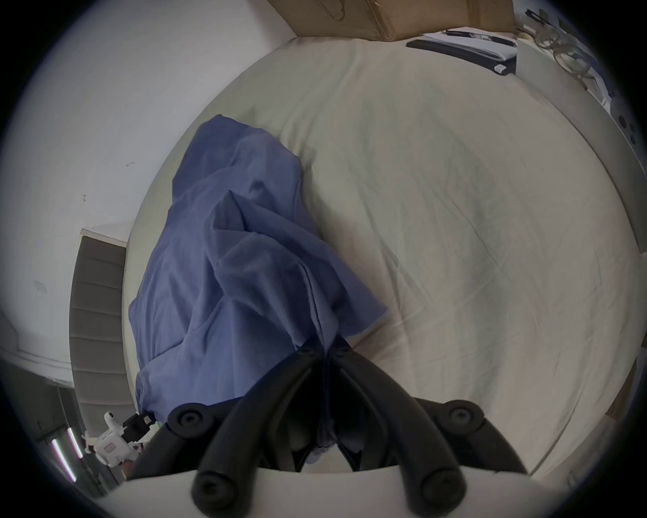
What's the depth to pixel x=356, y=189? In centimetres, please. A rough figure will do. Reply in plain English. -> The z-distance from the camera to pixel x=356, y=189 is 13 centimetres.
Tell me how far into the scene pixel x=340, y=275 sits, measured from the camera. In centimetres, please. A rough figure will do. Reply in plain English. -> The distance from the camera to pixel x=340, y=275 is 12 centimetres.
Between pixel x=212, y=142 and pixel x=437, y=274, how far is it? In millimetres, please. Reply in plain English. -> The segment joining pixel x=437, y=274 and pixel x=212, y=142 has a length of 328 millimetres.
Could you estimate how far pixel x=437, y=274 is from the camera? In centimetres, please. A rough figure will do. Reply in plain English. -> The camera sees pixel x=437, y=274 at a depth of 10 centimetres.
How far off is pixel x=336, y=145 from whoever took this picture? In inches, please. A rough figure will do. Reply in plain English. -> The distance between the lens and pixel x=336, y=145 is 6 inches.
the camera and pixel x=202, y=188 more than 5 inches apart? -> yes
